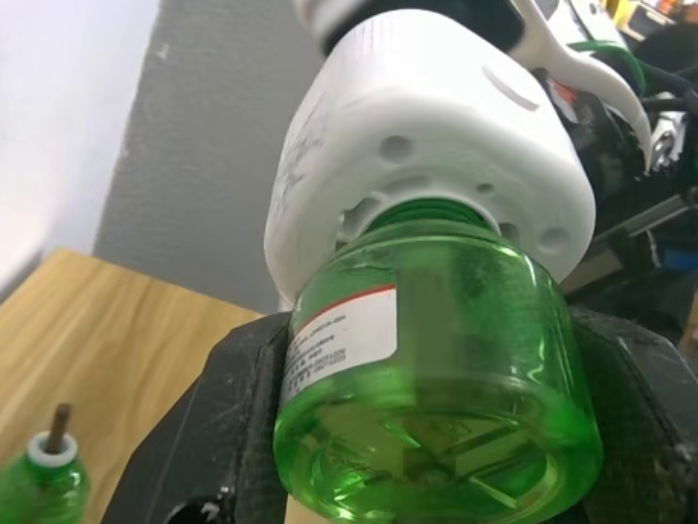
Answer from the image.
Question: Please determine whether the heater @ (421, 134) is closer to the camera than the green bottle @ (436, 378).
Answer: No

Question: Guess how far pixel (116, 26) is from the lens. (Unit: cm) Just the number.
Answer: 47.9

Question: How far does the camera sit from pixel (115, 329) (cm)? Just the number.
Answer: 45.6

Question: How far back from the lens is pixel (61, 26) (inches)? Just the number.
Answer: 14.9

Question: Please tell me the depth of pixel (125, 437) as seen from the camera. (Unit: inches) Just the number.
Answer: 14.6

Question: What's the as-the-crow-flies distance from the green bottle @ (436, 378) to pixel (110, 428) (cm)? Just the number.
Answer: 35.7

